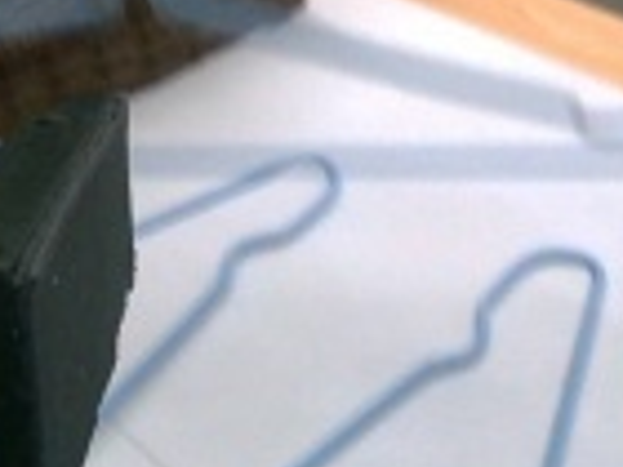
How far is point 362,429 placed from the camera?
1.112 feet

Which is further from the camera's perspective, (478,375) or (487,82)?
(487,82)

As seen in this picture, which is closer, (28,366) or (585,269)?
(28,366)

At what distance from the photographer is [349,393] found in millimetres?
350

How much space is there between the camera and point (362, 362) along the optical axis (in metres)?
0.360

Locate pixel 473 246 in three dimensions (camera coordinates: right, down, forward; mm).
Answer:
(67, 5, 402)

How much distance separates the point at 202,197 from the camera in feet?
1.384

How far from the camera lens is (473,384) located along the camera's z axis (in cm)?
35.3

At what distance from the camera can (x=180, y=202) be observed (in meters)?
0.419

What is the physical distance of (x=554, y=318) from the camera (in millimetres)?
376

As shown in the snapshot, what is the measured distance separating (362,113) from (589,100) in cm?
11.4

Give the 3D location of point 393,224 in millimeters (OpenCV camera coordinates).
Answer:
(35, -5, 412)

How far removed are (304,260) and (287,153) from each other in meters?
0.068

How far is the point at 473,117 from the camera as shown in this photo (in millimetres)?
464

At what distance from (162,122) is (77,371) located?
0.386 meters

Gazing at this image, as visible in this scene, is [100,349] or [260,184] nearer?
[100,349]

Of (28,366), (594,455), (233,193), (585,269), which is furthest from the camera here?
(233,193)

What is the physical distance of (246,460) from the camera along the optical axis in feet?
1.083

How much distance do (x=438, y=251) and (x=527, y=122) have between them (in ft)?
0.330

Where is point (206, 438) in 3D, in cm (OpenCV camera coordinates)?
(-3.5, 6.8, 33.6)

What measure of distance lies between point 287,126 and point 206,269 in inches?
3.84

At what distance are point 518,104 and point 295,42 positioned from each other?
0.123 meters

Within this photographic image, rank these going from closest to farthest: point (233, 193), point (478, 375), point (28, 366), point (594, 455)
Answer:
point (28, 366) < point (594, 455) < point (478, 375) < point (233, 193)
